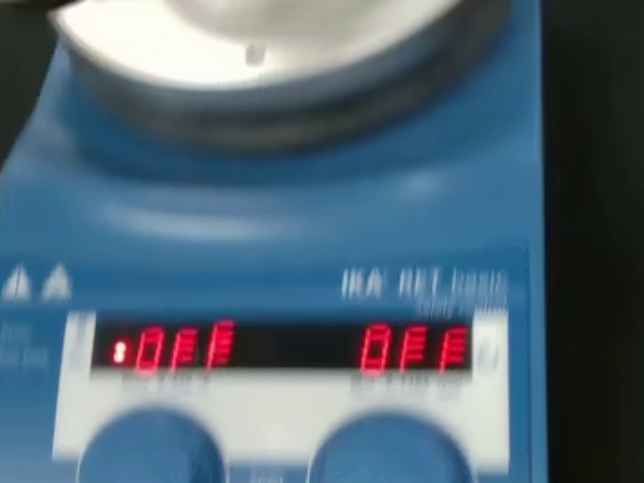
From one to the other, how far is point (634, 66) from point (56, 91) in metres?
0.197

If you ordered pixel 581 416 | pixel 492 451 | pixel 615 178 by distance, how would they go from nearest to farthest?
pixel 492 451, pixel 581 416, pixel 615 178

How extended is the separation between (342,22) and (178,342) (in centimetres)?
10.1

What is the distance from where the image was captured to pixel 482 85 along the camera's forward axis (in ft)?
1.111

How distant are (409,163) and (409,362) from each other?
63mm

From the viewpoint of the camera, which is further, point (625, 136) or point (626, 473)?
point (625, 136)

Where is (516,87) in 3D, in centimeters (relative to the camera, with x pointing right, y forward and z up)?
(5.7, 33.7, 4.5)

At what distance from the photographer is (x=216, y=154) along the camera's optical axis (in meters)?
0.331

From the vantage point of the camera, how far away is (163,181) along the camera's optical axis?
1.077 feet

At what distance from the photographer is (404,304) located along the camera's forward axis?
0.294m

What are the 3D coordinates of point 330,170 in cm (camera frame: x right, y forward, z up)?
(0.2, 32.1, 2.0)

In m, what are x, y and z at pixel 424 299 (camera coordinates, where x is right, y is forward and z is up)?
(0.027, 0.294, -0.015)

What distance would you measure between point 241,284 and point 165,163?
0.051 metres

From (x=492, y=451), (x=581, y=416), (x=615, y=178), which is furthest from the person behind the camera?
(x=615, y=178)

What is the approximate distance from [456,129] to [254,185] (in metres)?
0.061

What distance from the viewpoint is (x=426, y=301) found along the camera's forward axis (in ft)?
0.965

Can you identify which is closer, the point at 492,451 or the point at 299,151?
the point at 492,451

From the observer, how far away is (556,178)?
1.217 ft

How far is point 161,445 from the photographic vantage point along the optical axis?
27.8 cm

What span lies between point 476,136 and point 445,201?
1.09 inches

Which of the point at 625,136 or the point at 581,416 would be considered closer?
the point at 581,416

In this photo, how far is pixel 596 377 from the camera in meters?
0.323

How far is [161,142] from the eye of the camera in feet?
1.102
